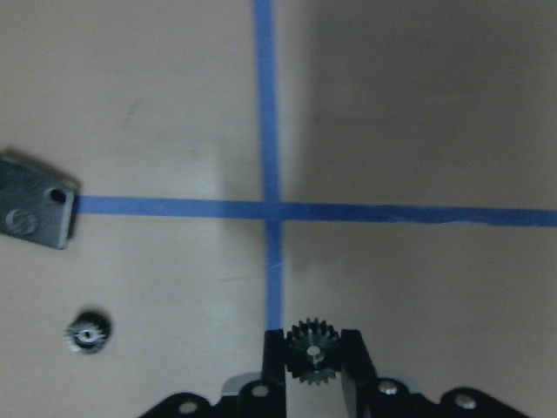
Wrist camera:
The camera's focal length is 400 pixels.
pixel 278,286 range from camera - 0.232 meters.
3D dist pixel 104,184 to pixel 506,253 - 0.228 meters.
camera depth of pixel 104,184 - 0.215 meters.
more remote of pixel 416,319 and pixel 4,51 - Pixel 416,319.
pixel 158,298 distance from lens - 0.231 meters.
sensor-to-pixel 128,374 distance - 0.241 meters.
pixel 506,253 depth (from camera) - 0.232 meters.
